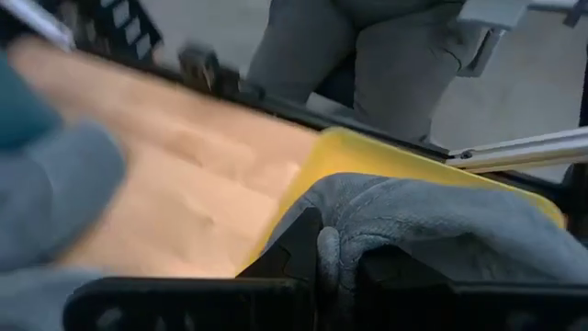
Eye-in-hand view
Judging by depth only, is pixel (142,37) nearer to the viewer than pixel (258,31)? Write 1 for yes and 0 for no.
1

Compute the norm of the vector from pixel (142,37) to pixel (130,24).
4.1 centimeters.

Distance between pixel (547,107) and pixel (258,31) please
158.0 centimeters.

